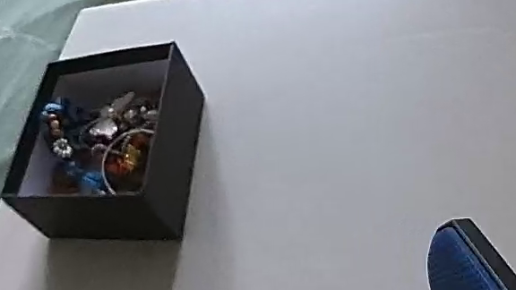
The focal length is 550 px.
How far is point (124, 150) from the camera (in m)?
0.348
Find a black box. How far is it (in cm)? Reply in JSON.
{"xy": [154, 213], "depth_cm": 30.1}
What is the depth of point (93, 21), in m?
0.508
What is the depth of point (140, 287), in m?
0.310
